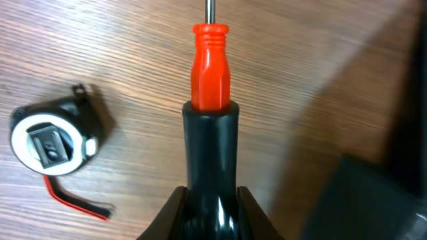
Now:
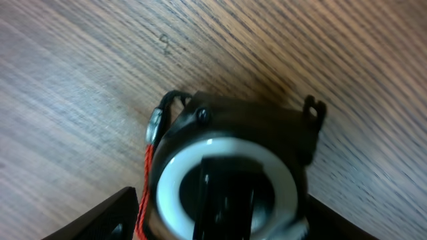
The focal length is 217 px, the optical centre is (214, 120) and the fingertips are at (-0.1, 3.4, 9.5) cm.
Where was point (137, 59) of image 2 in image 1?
out of view
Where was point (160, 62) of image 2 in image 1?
[5, 98]
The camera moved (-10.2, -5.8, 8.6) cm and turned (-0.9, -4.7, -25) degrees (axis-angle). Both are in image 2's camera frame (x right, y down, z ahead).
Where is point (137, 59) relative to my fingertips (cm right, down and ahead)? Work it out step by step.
Same point in image 1: out of view, so can't triangulate
Estimated depth ≈ 9.4 cm
Right of the camera = (x - centre x) × depth / focal length = (137 - 214) × 9.4 / 217 = -3.3 cm
Down from the camera = (y - centre y) × depth / focal length = (59 - 120) × 9.4 / 217 = -2.6 cm
Offset = (right, down, depth) - fingertips = (-3.3, -2.6, 9.4) - (-0.1, 3.4, 9.5) = (-3.2, -6.0, -0.1) cm
Would the fingertips close on that exact spot? no
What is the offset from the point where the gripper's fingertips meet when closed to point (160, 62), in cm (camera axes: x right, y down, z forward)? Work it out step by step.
Same point in image 1: (5, 98)
Lens distortion: small
With the camera's turn undone = (5, 98) rotated by (0.9, 4.7, 25) degrees = (63, 19)
Disparity in x = 63 - 160 = -97 px
Pixels from centre = 63 - 214 = -151 px
Depth = (focal length × move right - pixels from centre × move ahead) / disparity = (217 × (-10.2) - (-151) × 8.6) / (-97) = (-2213.4 - (-1298.6)) / (-97) = -914.8 / (-97) = 9.4 cm
Right of the camera = (x - centre x) × depth / focal length = (160 - 214) × 9.4 / 217 = -2.3 cm
Down from the camera = (y - centre y) × depth / focal length = (62 - 120) × 9.4 / 217 = -2.5 cm
Offset = (right, down, depth) - fingertips = (-2.3, -2.5, 9.4) - (-0.1, 3.4, 9.5) = (-2.2, -5.9, -0.1) cm
Would the fingertips close on that exact spot? no
